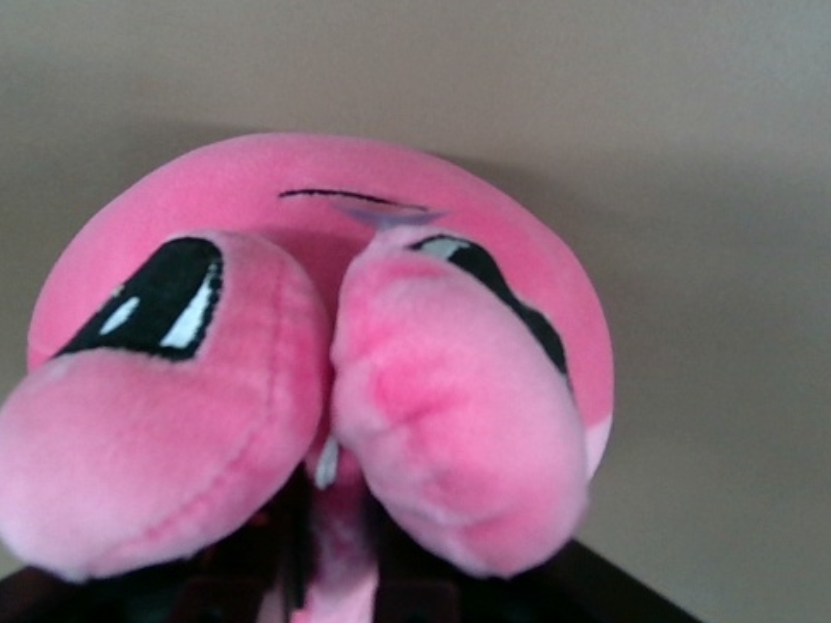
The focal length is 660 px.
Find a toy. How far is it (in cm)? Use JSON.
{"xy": [458, 413], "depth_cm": 9.2}
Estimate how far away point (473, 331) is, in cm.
9.8
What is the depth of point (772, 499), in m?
0.292
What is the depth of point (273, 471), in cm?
9.6
